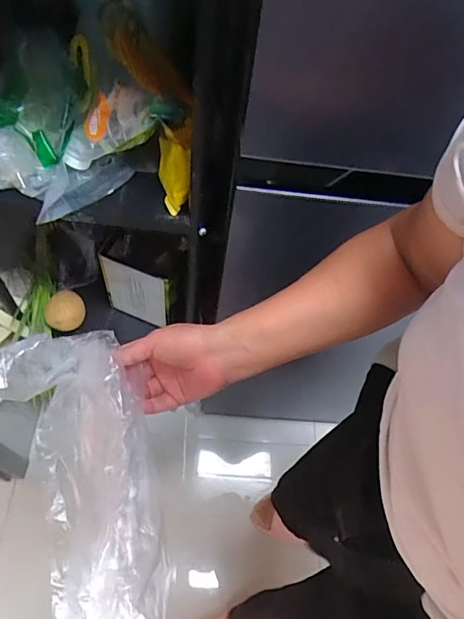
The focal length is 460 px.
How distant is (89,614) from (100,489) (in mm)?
83

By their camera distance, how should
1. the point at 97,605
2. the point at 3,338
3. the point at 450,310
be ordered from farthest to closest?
the point at 3,338 → the point at 97,605 → the point at 450,310

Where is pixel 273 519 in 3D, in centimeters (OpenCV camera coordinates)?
(10.4, 52.7, 115.1)

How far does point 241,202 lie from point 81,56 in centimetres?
27.7

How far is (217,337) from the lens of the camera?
1.431 ft

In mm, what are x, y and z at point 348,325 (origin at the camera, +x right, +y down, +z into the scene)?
(109, 15, 435)

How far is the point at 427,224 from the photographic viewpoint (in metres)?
0.37

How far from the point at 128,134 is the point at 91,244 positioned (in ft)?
1.30

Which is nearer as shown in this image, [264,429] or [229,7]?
[229,7]

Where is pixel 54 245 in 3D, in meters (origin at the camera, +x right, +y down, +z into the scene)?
(-0.356, -0.128, 0.935)

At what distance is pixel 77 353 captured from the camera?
0.41 m

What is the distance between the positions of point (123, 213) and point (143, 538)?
0.47 m

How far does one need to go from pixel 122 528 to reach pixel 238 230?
447 millimetres

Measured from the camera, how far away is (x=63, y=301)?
0.95 meters

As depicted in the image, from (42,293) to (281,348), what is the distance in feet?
2.37

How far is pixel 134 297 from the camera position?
0.94 metres

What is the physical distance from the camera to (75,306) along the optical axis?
0.96m

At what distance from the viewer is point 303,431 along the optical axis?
130.3cm

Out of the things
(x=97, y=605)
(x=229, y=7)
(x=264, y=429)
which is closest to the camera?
(x=97, y=605)

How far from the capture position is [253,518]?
115.6cm

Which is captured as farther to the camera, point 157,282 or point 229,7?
point 157,282

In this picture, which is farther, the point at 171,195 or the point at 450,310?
the point at 171,195

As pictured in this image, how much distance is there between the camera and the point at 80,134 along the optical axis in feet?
2.07
